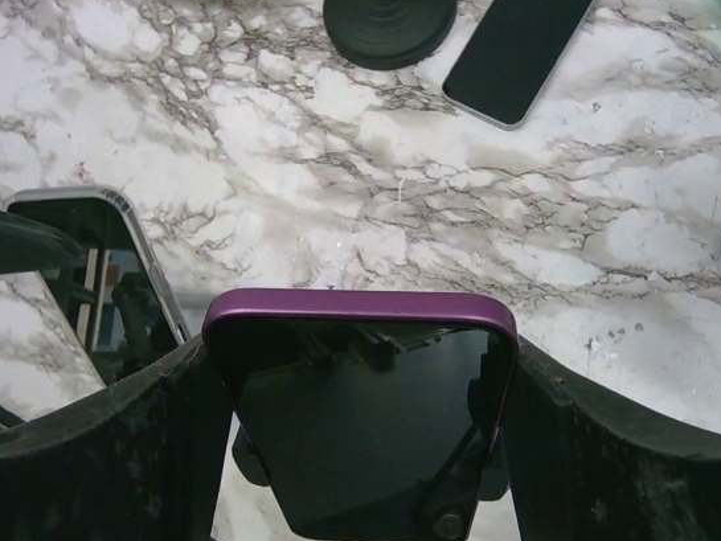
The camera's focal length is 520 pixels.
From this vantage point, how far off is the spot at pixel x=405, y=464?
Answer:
The distance from the camera to the spot at pixel x=405, y=464 is 14.5 cm.
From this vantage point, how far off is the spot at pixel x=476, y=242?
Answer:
The distance from the camera to the spot at pixel x=476, y=242 is 38.5 cm.
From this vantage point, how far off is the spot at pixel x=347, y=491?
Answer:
The distance from the camera to the spot at pixel x=347, y=491 is 15.3 cm.
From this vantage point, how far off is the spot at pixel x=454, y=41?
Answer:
The distance from the camera to the spot at pixel x=454, y=41 is 41.7 cm.
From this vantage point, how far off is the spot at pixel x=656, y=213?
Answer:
The distance from the camera to the spot at pixel x=656, y=213 is 35.9 cm.
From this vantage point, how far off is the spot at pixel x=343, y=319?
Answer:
The distance from the camera to the spot at pixel x=343, y=319 is 10.9 cm.
